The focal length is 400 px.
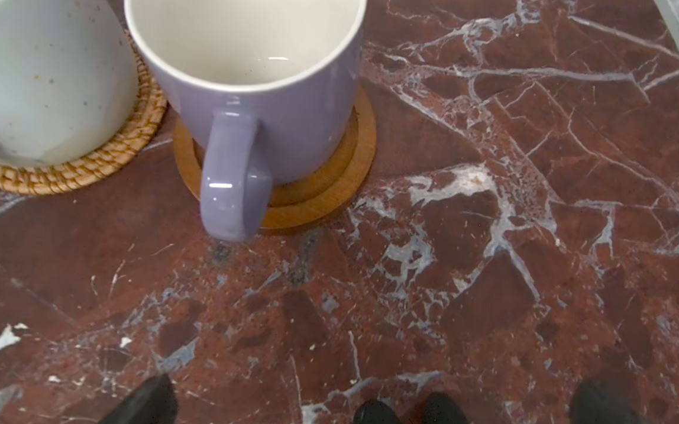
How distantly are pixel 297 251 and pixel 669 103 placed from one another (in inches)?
10.29

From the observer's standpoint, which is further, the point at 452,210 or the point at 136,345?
the point at 452,210

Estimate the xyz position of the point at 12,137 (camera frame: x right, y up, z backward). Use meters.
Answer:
(-0.136, 0.030, -0.175)

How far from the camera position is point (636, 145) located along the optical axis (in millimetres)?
238

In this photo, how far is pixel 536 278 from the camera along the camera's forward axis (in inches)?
8.23

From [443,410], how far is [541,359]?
0.060 m

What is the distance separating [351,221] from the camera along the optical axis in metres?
0.216

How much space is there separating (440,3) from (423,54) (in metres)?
0.048

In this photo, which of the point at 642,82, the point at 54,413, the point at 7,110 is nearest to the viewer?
the point at 7,110

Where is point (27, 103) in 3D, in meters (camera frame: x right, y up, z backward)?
(-0.122, 0.041, -0.163)

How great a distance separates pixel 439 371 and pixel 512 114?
0.150 meters

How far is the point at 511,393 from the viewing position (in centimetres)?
19.1

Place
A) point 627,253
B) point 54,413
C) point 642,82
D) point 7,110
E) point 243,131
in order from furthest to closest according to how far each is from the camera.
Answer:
point 642,82, point 627,253, point 54,413, point 7,110, point 243,131

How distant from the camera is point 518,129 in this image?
23.9 cm

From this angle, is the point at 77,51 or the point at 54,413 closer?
the point at 77,51

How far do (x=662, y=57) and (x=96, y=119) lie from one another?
1.173 feet

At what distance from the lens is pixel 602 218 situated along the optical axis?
22.1 centimetres

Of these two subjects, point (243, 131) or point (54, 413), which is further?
point (54, 413)

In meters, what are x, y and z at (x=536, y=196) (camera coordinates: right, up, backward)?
(0.114, 0.009, -0.224)

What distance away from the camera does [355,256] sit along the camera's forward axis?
210mm

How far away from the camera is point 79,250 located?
0.208m

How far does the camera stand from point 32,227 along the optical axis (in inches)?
8.33

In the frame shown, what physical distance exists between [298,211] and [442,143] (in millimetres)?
94
